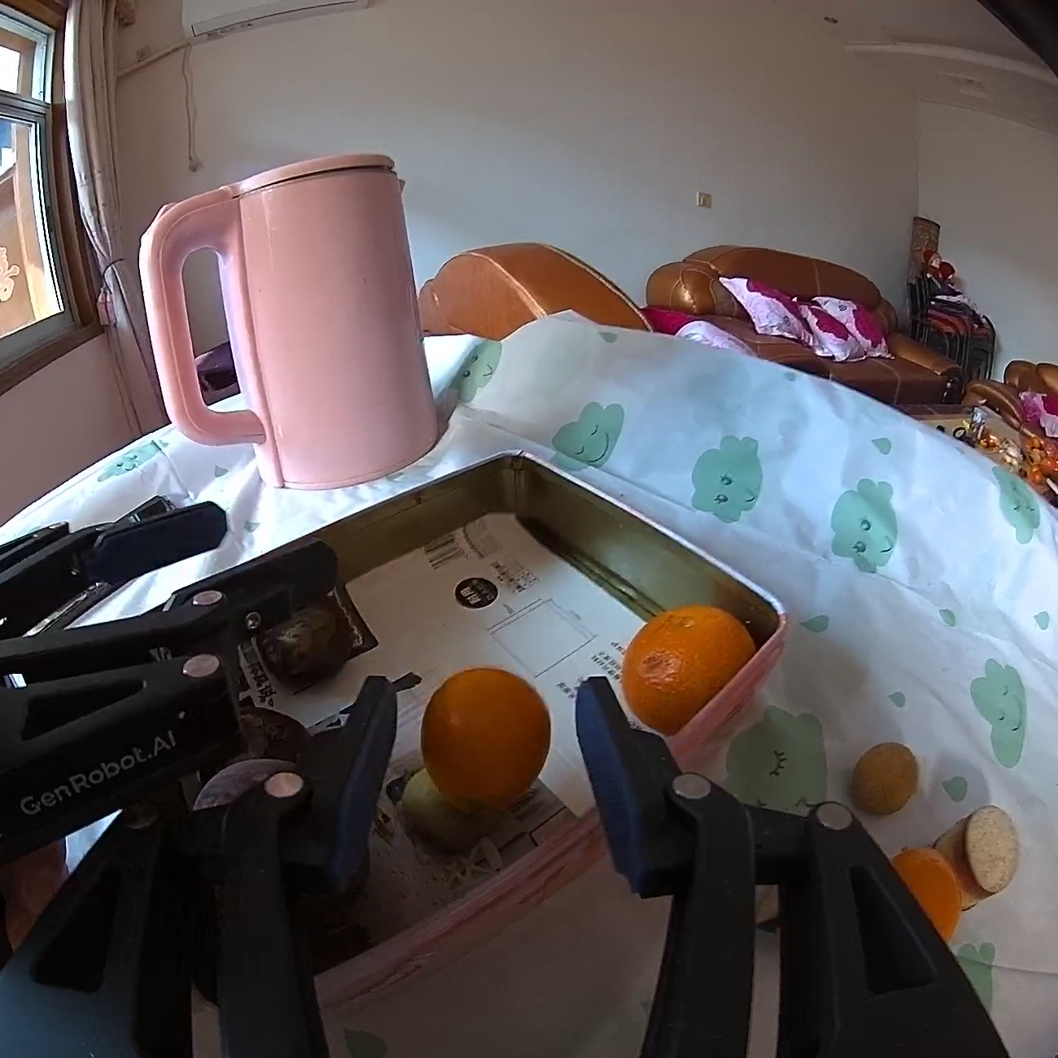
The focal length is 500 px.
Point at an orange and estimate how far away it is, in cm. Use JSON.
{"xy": [483, 721], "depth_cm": 11.6}
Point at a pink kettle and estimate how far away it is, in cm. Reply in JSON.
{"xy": [312, 244], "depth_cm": 23.3}
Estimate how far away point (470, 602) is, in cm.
22.2
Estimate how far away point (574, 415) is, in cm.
33.3
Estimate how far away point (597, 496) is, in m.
0.20
